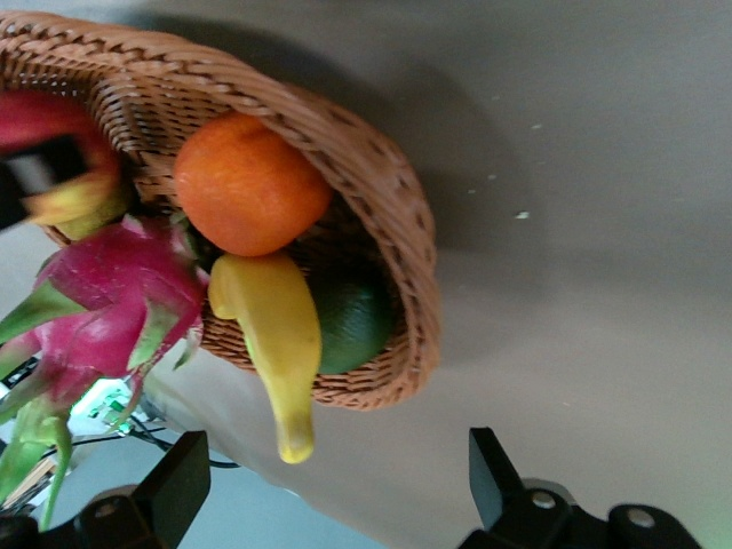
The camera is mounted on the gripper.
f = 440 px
Input: The apple: which way does the orange at pixel (x=249, y=191) have to move to get there, right or left?
Output: Left.
Input: The apple is fixed in place; which horizontal direction should the banana be shifted to reach it?
Output: Left.
Input: can you tell me if the banana is down or up from the apple in the picture?
Output: Down.
